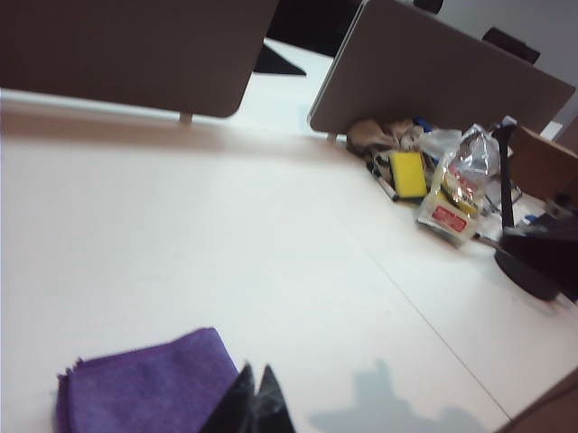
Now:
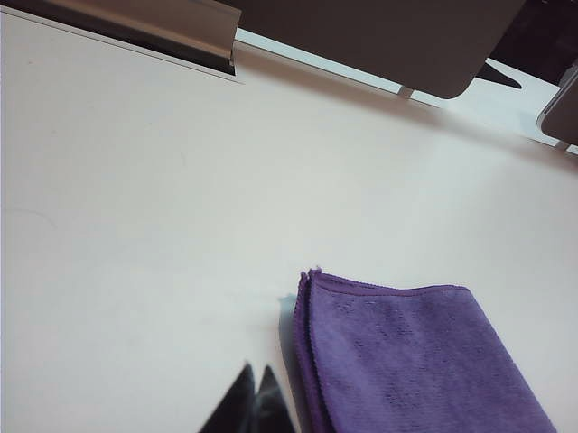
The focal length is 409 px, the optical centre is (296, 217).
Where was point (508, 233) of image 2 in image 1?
[268, 248]
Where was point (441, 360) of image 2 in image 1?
[186, 396]
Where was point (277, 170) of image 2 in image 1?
[46, 257]
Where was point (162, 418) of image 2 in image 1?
out of view
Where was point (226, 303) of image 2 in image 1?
[1, 415]
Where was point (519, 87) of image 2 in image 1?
[303, 73]
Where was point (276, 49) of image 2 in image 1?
[42, 98]
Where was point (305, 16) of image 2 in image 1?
[62, 71]
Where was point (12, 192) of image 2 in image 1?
out of view
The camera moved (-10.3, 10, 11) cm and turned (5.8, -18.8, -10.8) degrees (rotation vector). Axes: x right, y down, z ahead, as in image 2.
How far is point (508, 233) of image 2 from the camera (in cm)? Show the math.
Match in image 1: (268, 248)
Lens distortion: small
With the camera's turn undone = (268, 248) rotated by (-5.8, 18.8, 10.8) degrees = (395, 299)
Parallax in x = 395 - 508 = -113 px
Pixels from centre = 395 - 296 = 99 px
Depth = (focal length · move right - pixels from centre · move ahead) / parallax = (409 · (-10.3) - 99 · 11) / (-113) = (-4212.7 - 1089) / (-113) = -5301.7 / (-113) = 46.9 cm
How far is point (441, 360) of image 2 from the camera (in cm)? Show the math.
Match in image 1: (186, 396)
Lens distortion: small
With the camera's turn undone = (186, 396) rotated by (-5.8, 18.8, 10.8) degrees = (285, 426)
Parallax in x = 285 - 441 = -156 px
Pixels from centre = 285 - 296 = -11 px
Depth = (focal length · move right - pixels from centre · move ahead) / parallax = (409 · (-10.3) - (-11) · 11) / (-156) = (-4212.7 - (-121)) / (-156) = -4091.7 / (-156) = 26.2 cm
